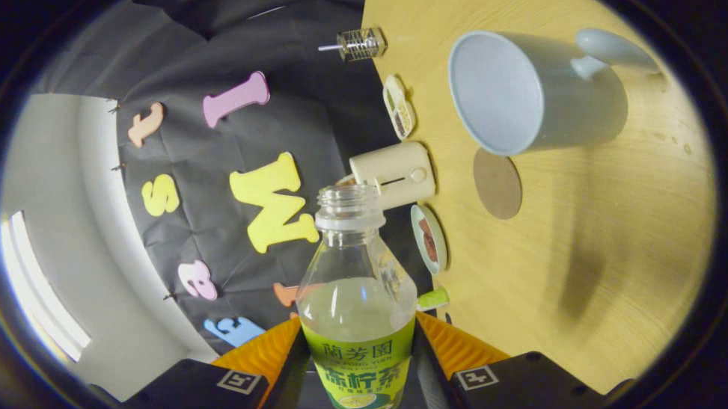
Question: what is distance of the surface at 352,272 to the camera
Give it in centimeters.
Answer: 9.9 centimeters.

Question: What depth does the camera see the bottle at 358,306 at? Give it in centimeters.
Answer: Around 9.3 centimeters.

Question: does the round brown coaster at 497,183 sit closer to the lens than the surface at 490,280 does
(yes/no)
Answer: Yes

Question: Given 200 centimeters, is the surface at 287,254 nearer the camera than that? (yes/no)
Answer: Yes

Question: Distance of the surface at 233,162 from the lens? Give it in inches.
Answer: I'd estimate 31.3 inches.

